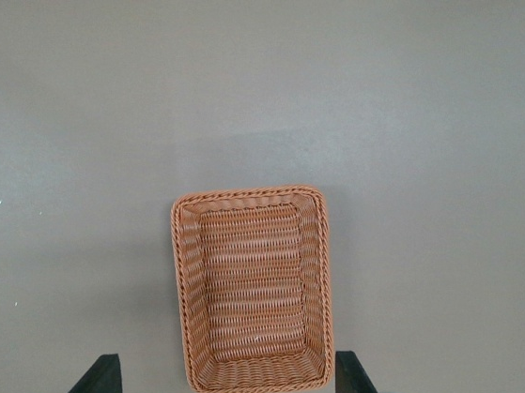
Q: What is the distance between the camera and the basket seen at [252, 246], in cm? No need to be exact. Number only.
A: 63
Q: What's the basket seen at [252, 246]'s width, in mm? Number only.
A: 240
